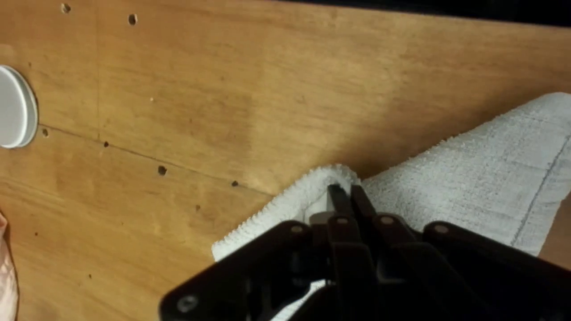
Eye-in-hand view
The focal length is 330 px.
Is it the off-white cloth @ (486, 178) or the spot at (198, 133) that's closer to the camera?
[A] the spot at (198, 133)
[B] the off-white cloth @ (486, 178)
B
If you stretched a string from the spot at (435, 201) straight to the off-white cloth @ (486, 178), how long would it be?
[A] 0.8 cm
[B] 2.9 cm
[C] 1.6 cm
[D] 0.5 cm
B
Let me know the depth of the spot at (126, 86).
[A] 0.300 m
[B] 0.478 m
A
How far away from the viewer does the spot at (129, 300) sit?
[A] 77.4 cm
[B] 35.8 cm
B
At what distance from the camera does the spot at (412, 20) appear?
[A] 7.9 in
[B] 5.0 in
A
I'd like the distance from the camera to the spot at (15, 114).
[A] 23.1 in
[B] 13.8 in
B
